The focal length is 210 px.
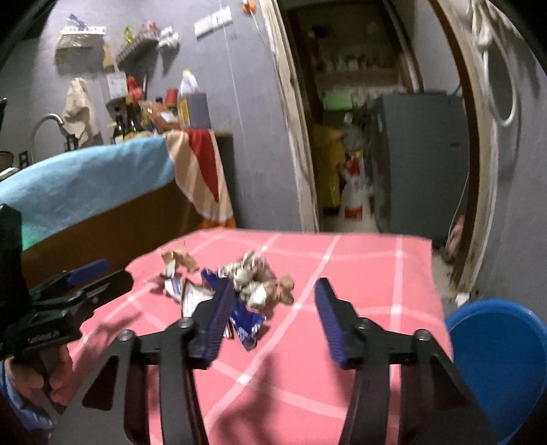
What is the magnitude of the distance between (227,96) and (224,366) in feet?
2.54

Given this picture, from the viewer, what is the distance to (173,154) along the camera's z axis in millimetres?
447

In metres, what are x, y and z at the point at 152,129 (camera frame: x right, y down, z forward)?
(-0.429, -0.356, 0.610)

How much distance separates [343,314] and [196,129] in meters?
0.61

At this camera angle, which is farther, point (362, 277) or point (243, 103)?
point (243, 103)

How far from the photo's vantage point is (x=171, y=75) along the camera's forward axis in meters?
0.66

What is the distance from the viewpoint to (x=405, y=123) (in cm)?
73.8

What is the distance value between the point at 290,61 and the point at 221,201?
0.54 meters

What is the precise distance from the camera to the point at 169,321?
20.8 centimetres

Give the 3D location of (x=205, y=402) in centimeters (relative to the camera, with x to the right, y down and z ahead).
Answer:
(-5.1, 13.6, 11.6)

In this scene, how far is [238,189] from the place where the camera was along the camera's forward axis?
0.78 m

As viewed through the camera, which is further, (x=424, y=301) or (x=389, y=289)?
(x=389, y=289)

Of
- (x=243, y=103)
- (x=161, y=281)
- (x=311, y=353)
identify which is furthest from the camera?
(x=243, y=103)

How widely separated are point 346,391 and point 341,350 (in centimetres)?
8.7

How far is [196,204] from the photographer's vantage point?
0.54m

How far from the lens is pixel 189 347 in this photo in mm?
65

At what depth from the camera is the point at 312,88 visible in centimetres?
151.9

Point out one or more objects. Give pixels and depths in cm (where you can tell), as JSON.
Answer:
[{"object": "light blue towel", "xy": [85, 171]}, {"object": "crumpled paper wad", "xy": [255, 281], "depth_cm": 23.3}, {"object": "blue-and-white wrapper", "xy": [248, 319], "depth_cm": 18.2}, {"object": "blue plastic tub", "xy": [495, 359]}]
